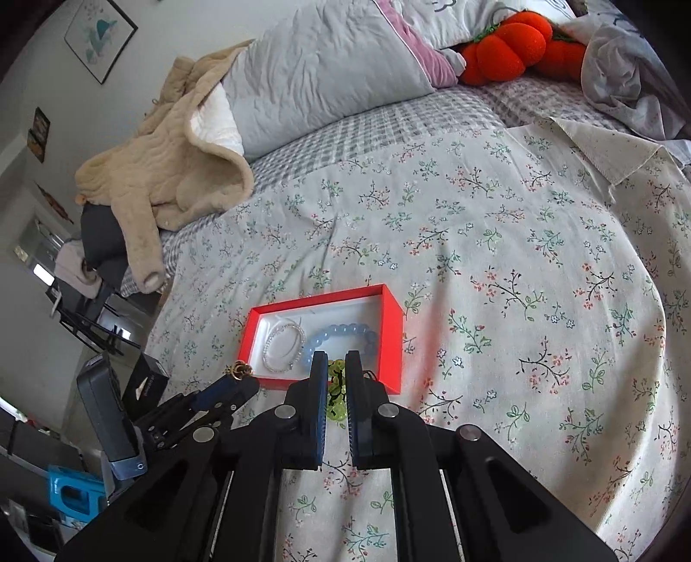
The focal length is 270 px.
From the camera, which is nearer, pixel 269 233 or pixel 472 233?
pixel 472 233

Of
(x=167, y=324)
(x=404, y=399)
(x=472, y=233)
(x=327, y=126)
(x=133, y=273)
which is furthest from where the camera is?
(x=133, y=273)

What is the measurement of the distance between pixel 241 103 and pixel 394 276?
77.5 cm

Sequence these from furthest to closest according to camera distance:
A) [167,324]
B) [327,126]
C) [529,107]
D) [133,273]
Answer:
[133,273]
[327,126]
[167,324]
[529,107]

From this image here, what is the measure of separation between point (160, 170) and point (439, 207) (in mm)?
1073

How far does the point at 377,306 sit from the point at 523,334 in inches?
5.79

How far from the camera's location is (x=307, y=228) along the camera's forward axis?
1.588 ft

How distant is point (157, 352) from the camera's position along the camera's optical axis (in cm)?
51.8

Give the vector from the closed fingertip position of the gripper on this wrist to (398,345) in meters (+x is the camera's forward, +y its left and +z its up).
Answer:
(0.124, -0.058, -0.015)

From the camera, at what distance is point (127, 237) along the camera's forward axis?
2.688ft

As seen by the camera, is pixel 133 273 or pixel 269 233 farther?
pixel 133 273

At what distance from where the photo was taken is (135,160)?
0.824 metres

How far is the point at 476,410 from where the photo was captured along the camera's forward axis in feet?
0.641

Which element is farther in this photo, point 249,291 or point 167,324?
point 167,324

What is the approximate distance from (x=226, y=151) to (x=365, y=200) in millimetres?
395

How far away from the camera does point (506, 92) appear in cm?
38.9

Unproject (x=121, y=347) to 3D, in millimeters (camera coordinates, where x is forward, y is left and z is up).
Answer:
(1762, 1941, -493)

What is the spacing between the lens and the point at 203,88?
63.0 cm

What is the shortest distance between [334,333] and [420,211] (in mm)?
230

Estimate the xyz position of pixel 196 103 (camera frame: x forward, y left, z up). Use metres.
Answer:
(0.642, 0.486, 0.646)

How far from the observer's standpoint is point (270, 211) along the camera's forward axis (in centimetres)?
53.2

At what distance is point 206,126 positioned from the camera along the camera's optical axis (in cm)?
64.1

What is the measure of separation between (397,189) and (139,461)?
46.8cm

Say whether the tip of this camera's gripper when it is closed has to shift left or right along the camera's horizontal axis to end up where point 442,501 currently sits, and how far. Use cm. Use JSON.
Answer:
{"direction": "right", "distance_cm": 2.2}

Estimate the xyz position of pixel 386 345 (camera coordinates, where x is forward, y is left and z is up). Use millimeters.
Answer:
(223, -42, -45)

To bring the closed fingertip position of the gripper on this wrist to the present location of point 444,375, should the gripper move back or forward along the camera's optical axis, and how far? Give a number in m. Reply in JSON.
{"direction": "forward", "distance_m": 0.094}

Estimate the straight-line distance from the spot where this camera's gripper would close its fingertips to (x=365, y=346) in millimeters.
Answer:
114
